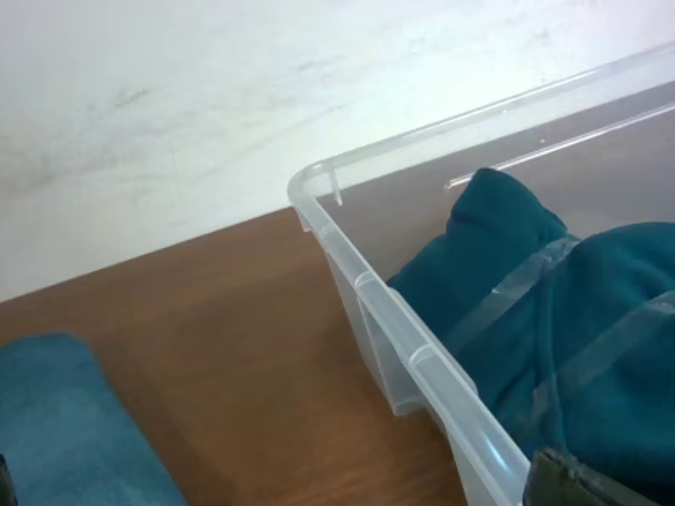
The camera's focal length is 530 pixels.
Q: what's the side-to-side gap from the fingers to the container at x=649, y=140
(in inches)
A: right 9.6 inches
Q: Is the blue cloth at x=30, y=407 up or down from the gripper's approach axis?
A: down
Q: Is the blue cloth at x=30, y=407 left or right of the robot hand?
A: left
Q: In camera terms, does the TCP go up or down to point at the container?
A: up
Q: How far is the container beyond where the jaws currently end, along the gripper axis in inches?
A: approximately 10.9 inches
